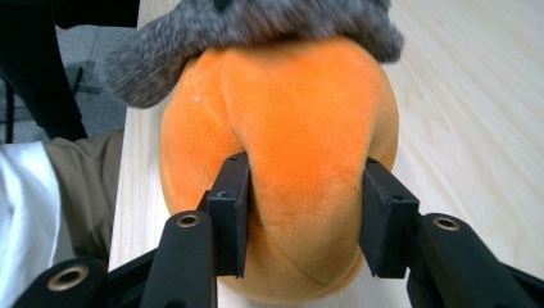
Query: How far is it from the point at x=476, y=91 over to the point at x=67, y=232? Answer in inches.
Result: Close to 15.8 in.
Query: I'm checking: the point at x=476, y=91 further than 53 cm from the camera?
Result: no
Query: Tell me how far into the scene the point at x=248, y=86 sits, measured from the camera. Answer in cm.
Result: Looks like 10.5 cm.
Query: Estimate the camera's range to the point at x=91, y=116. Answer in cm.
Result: It's about 113.0 cm away.
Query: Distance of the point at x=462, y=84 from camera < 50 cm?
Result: yes
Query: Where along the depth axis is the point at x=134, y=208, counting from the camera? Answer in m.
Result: The point at x=134, y=208 sits about 0.184 m away.
